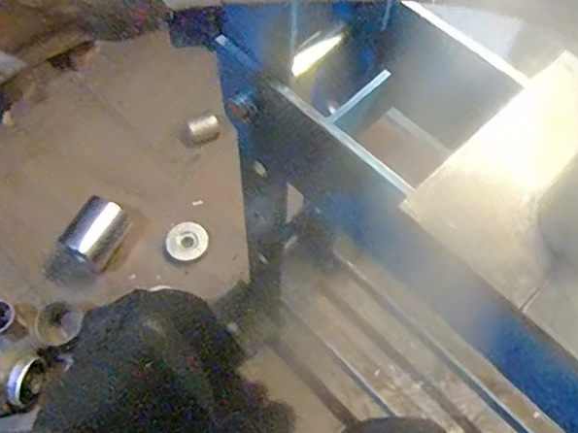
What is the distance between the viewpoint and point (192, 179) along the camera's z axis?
1111 millimetres

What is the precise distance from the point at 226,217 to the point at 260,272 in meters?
0.160

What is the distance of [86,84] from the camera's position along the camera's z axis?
1.186 m

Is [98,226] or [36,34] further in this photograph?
[98,226]

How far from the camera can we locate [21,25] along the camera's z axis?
22.4 cm

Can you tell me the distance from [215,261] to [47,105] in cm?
49.5

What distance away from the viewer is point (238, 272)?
1021 millimetres

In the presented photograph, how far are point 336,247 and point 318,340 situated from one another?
15.9 cm

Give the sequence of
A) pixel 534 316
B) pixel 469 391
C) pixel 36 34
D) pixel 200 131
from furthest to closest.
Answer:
pixel 200 131, pixel 469 391, pixel 534 316, pixel 36 34

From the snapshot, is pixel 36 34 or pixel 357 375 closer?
pixel 36 34

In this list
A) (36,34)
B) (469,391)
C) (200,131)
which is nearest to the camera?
(36,34)

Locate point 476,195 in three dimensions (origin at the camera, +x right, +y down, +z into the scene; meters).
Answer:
(0.128, -0.014, 0.399)

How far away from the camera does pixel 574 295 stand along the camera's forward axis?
0.368 metres

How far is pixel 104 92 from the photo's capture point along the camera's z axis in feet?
3.901

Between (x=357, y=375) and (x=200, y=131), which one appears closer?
(x=357, y=375)

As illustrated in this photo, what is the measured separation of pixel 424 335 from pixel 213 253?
38.5 cm

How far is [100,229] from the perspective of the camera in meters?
0.988

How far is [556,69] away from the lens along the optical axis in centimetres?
45.8

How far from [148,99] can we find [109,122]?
0.301 ft

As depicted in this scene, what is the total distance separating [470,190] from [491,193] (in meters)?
0.014

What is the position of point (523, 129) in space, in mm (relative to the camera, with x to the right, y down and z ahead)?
(170, -63, 426)

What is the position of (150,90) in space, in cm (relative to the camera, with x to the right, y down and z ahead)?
(-28.5, -25.8, 118.4)

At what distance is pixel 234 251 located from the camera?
1.029m
